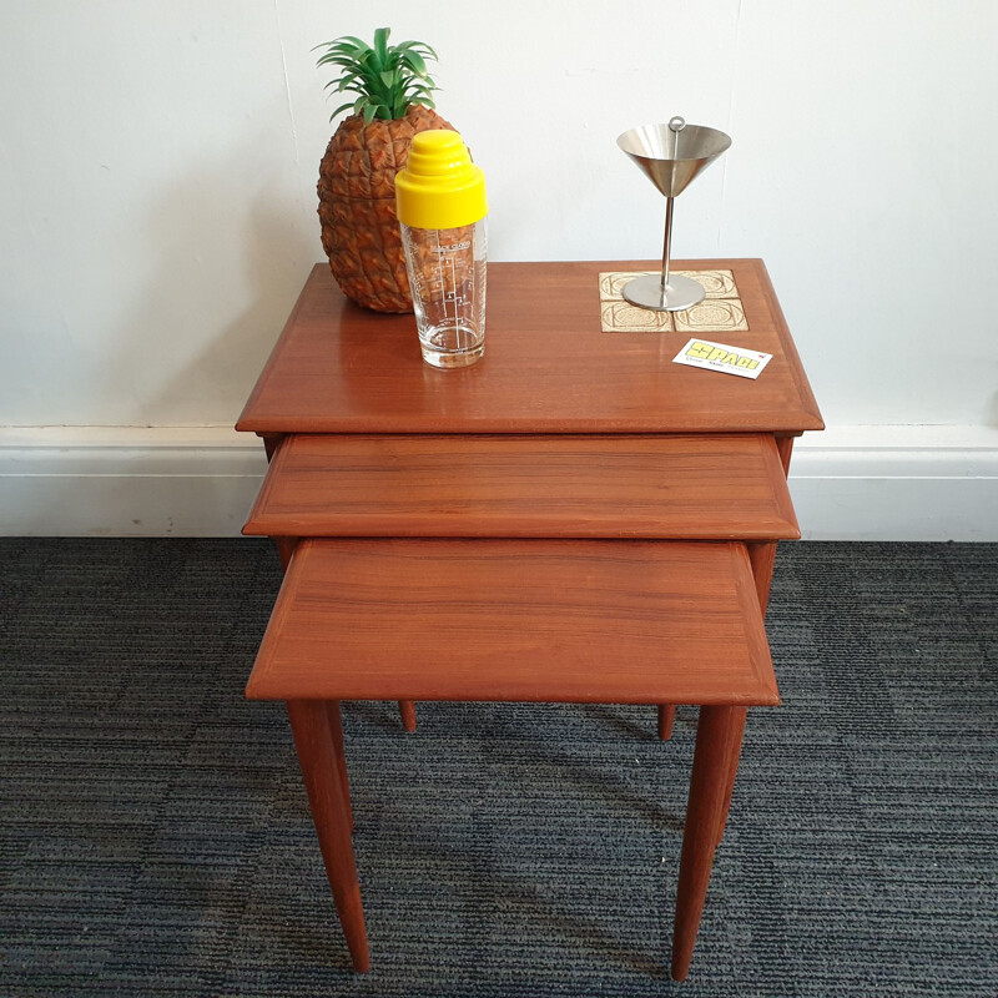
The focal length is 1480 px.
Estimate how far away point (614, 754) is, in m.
1.660
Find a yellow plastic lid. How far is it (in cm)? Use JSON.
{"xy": [439, 184], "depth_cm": 136.0}
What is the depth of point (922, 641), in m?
1.783
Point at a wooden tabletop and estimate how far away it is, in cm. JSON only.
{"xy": [527, 364], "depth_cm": 145.7}
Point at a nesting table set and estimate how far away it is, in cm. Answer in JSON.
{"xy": [522, 529], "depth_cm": 129.1}
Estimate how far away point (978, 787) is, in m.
1.599
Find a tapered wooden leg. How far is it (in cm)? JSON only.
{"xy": [762, 590], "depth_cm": 140.5}
